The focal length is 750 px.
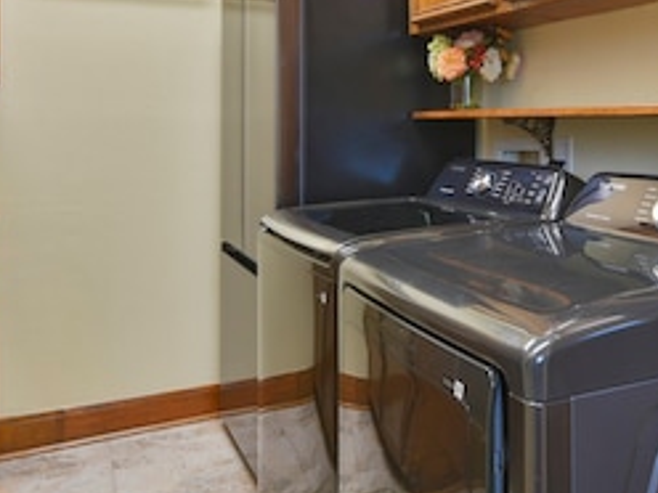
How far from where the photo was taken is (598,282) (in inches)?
44.6

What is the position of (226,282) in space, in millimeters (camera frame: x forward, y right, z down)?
(3253, -395, 124)

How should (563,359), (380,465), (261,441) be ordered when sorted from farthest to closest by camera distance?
1. (261,441)
2. (380,465)
3. (563,359)

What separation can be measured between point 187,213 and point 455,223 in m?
1.83

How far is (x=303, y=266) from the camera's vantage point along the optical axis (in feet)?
5.79

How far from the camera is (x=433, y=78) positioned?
2390 mm

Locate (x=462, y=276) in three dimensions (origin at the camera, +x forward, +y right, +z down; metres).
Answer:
(1.23, 0.22, 0.05)

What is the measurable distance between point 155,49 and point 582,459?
273 cm

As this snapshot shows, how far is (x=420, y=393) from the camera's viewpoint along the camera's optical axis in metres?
1.21

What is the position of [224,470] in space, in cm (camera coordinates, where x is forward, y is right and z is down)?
(303, -35, 79)

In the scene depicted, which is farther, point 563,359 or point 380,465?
point 380,465

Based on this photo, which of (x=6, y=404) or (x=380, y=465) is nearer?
(x=380, y=465)

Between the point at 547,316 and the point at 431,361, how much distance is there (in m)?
0.23

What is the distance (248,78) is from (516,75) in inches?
39.8

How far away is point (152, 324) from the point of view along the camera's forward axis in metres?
3.41

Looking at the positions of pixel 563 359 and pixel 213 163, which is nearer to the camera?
pixel 563 359

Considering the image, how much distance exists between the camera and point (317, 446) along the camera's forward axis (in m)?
1.76

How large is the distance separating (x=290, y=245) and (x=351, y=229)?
6.3 inches

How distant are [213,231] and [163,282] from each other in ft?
0.94

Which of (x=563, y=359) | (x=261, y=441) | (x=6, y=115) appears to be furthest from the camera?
(x=6, y=115)

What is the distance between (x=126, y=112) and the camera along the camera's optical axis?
3243mm

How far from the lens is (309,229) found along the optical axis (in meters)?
1.82

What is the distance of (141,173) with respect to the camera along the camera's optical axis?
3.30 meters
